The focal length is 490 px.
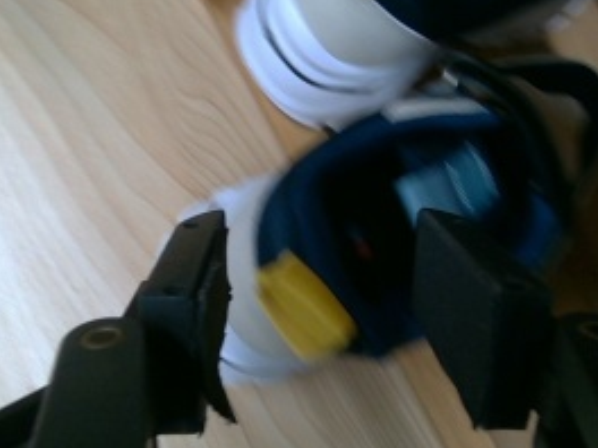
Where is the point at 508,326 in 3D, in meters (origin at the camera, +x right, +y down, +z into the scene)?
(0.030, 0.015, 0.073)

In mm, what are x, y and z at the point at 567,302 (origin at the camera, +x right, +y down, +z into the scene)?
(139, 40, 260)

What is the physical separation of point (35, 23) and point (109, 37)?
0.033 meters

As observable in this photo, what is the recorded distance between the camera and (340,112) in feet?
0.708

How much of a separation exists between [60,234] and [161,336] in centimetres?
16.0

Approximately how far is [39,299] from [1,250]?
0.088 ft

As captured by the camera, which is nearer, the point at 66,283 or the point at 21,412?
the point at 21,412

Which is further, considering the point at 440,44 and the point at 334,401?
the point at 334,401

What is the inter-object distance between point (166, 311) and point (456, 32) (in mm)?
151

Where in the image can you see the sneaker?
(334, 270)

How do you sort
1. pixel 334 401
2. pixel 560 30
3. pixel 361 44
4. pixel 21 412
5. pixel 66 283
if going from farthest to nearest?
pixel 560 30 > pixel 334 401 > pixel 66 283 > pixel 361 44 > pixel 21 412

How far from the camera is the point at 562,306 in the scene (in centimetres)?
25.9

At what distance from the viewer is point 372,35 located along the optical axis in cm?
18.0

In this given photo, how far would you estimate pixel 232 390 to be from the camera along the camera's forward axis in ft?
0.716

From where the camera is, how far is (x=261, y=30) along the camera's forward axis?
202 millimetres

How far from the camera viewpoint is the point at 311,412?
0.225 m

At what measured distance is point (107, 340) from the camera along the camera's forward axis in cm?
6.7

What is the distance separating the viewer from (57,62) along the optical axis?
21.6 cm
